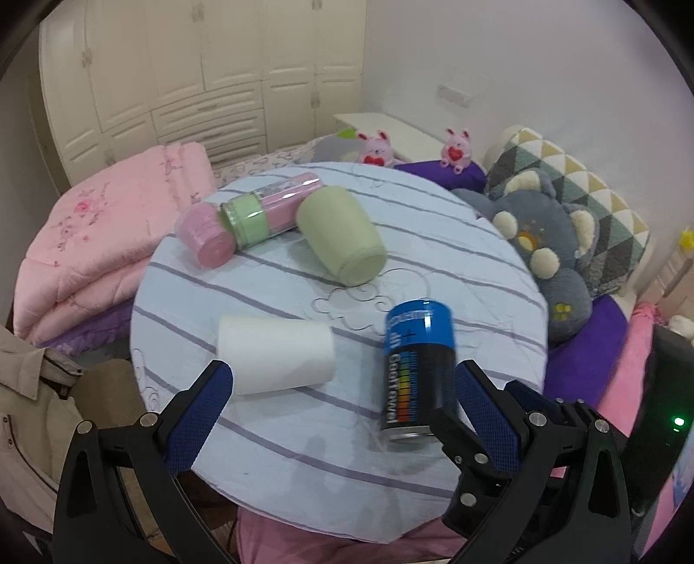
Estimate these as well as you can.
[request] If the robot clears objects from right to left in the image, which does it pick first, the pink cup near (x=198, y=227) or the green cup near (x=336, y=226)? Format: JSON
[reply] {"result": "the green cup"}
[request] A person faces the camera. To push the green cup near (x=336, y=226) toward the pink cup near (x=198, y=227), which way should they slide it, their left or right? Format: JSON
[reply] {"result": "right"}
